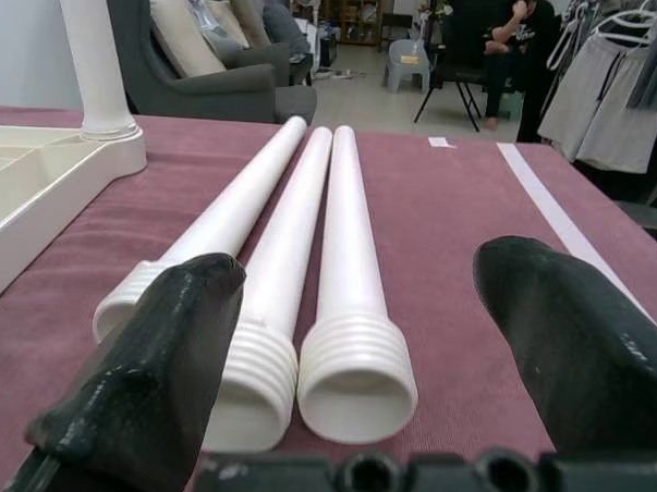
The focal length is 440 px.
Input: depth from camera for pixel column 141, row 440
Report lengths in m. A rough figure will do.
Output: Approx. 0.06 meters
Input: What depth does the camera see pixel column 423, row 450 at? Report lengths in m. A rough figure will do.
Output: Approx. 0.18 meters
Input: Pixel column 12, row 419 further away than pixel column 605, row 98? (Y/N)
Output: N
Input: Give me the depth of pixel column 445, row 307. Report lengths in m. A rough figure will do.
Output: Approx. 0.27 meters
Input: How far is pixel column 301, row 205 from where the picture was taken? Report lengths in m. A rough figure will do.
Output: Approx. 0.30 meters
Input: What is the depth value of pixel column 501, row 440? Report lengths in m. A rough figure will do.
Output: Approx. 0.18 meters
